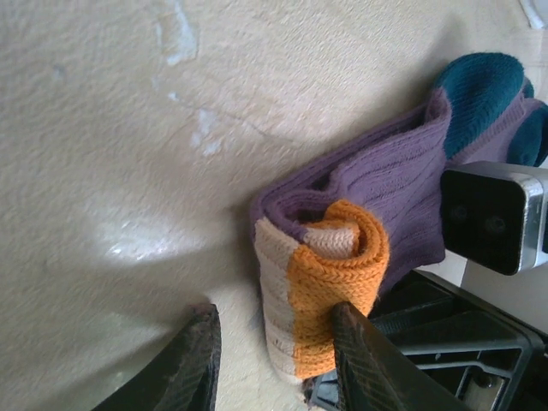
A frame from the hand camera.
Q1. In the actual world, the socks located at <385, 175> is how far from point <23, 378> in cm? No need to be exact. Say it as you would aloud.
A1. eleven centimetres

Q2. Checking: how far is point <320, 347> from point <82, 286> in cm? No need to be exact. Say it as you would aloud.
A2. seven centimetres

Q3. What depth does the camera see point <295, 203> at in cm? No need to be exact. Say it as you would aloud.
A3. ten centimetres

Q4. camera to the socks located at <385, 175> distance pls
Give it in cm. No need to be exact. Say it as you would aloud.
A4. twelve centimetres

Q5. Given point <23, 378> and point <320, 347>, return the one farther from the camera.
A5. point <320, 347>

Q6. Any idea how far point <383, 356> is from point <362, 71> in cm? No need to be exact. Say it as you would aloud.
A6. nine centimetres

Q7. Point <383, 356> vs point <362, 71>: is the first one farther from the camera? (Y/N)
A7. N

